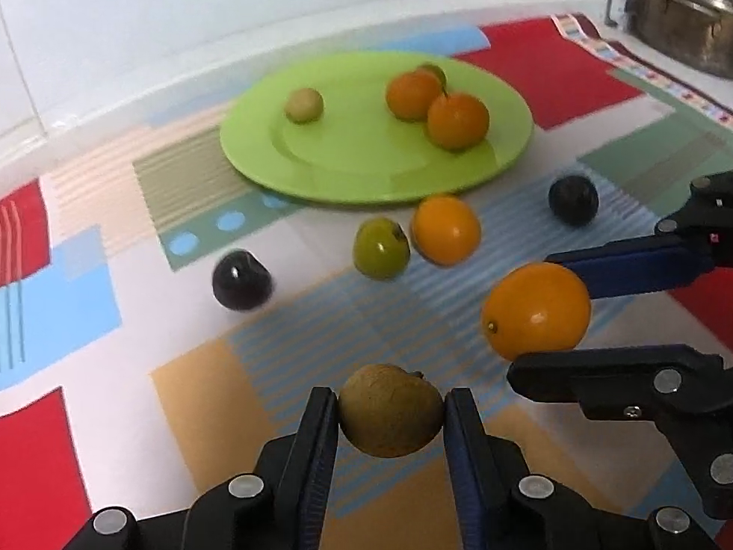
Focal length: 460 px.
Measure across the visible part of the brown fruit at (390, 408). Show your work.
Actual span ≈ 2.5 cm
Endpoints: (390, 365), (390, 458)
Span in pixels = 458 − 365 = 93 px
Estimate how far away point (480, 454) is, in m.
0.092
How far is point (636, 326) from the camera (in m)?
0.204
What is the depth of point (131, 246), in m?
0.244
